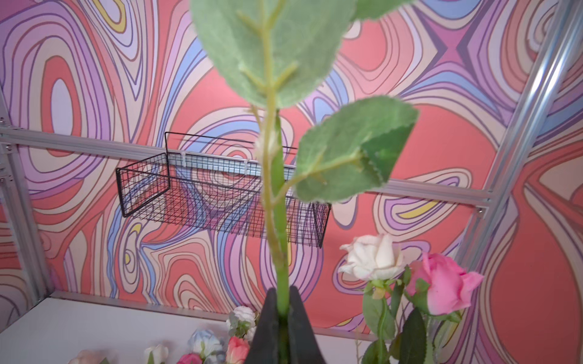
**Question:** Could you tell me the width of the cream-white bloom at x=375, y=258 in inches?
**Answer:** 2.7

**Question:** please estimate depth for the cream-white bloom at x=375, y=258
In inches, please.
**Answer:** 9.9

